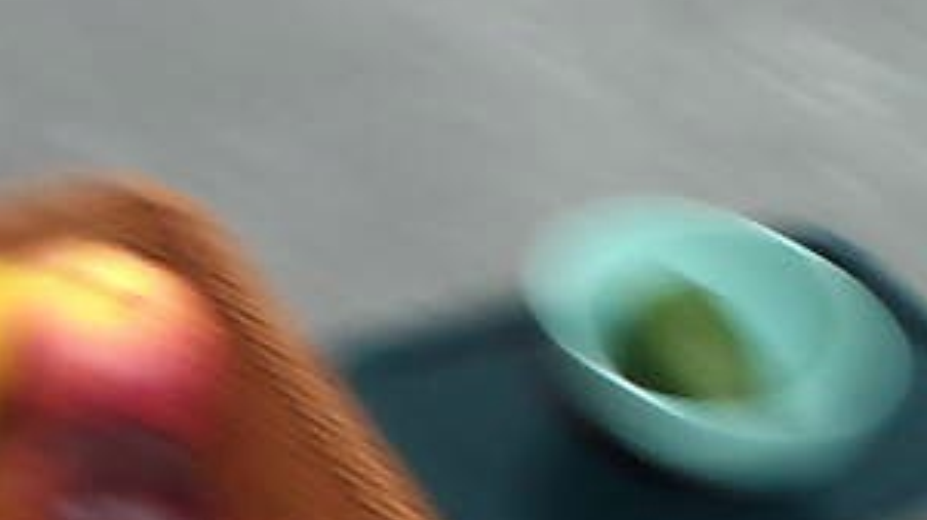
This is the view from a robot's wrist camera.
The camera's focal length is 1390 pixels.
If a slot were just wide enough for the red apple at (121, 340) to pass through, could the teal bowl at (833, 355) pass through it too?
No
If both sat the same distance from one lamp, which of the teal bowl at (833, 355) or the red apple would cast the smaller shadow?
The red apple
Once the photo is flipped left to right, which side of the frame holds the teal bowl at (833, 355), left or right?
Left
